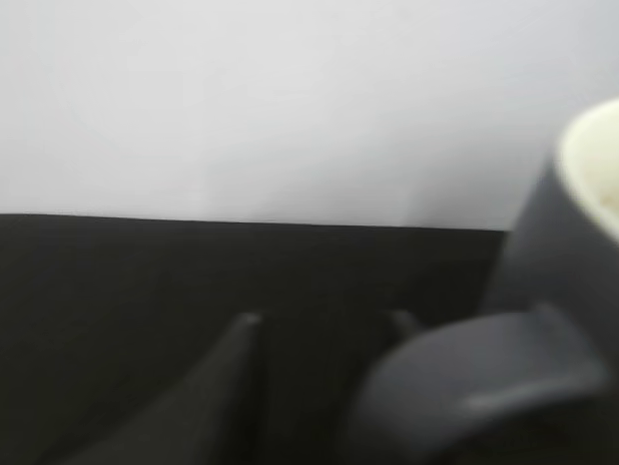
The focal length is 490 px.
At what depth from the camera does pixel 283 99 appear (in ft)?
0.75

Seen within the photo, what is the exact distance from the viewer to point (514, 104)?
23.2cm

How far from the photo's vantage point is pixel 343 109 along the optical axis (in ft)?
0.76

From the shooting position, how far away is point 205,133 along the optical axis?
0.24 metres

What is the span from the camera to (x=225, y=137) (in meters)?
0.24

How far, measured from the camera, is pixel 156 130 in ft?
0.78

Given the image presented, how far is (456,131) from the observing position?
0.790 feet

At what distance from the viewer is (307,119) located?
23.5cm

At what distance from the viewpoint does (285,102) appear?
230 millimetres
